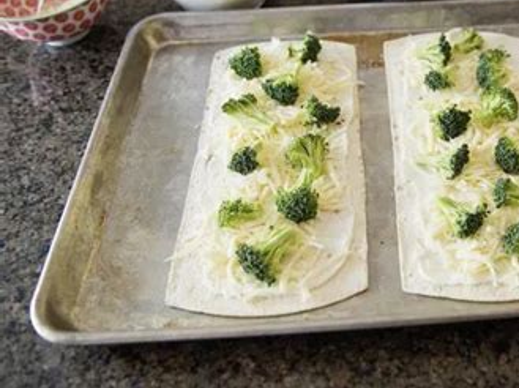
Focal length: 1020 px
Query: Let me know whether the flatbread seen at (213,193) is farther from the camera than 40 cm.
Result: Yes.
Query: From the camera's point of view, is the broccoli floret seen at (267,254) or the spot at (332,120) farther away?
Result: The spot at (332,120).
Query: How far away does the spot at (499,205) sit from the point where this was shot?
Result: 71.3 cm.
